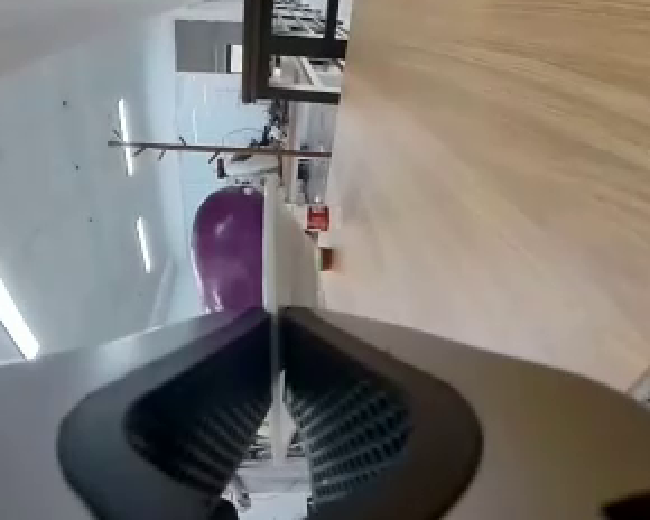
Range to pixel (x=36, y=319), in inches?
140.8 inches.

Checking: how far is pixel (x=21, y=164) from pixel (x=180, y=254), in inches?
167.8 inches.

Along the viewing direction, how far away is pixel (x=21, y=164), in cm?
282.9 centimetres.

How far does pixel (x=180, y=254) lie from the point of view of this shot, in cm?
699.8 centimetres.

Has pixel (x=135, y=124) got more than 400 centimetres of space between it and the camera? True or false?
True.

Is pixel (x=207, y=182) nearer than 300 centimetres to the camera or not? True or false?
False.

